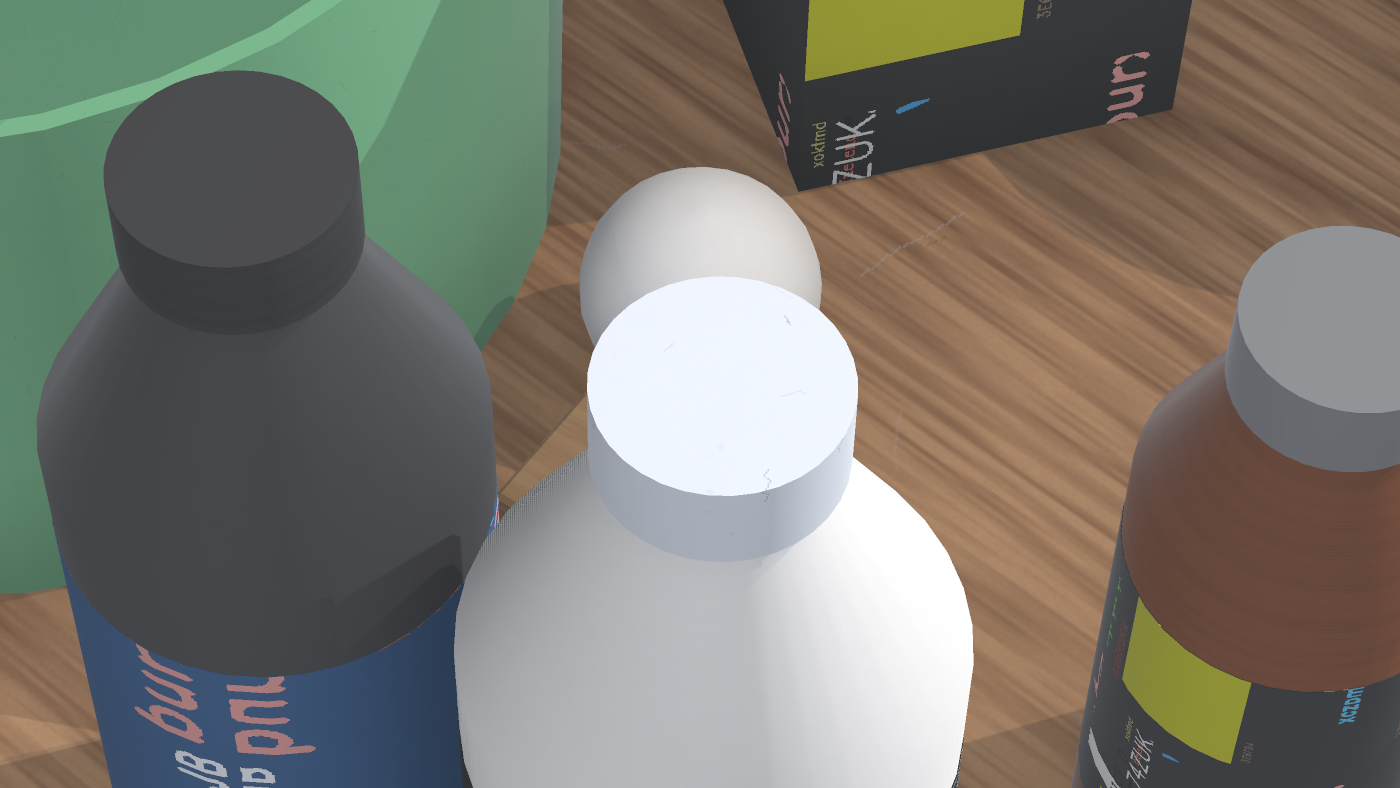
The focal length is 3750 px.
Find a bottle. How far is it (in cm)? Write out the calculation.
Pixel: (264, 461)
Edges: (37, 429), (493, 429)
Size in the image = 493 - 37 = 456 px
Physical size ≈ 5.8 cm
Depth = focal length · physical size / size in the image = 3750 · 5.8 / 456 = 47.7 cm
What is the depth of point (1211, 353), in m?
0.634
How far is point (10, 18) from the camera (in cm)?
66.8
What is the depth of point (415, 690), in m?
0.494
